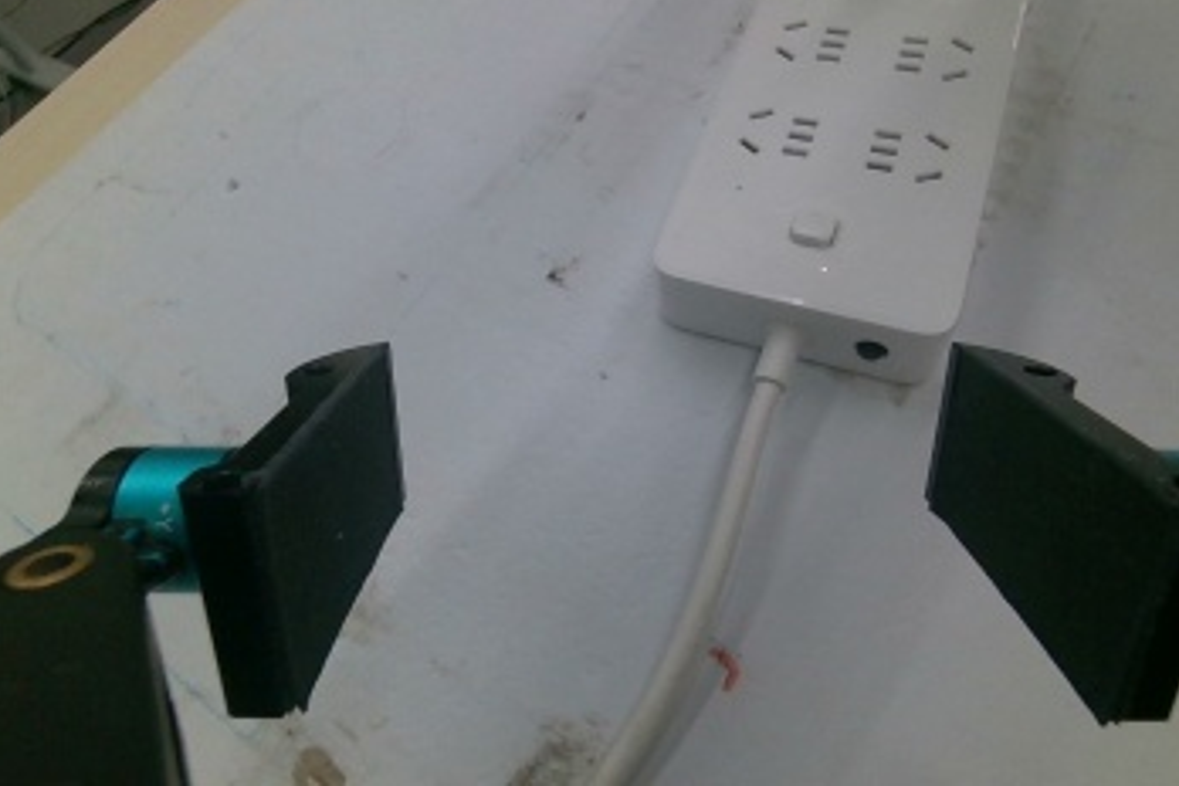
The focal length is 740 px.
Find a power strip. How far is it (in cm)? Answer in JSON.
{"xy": [821, 228], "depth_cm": 21.0}
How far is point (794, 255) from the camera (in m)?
0.21
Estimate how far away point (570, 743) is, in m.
0.19
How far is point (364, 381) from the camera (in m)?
0.10
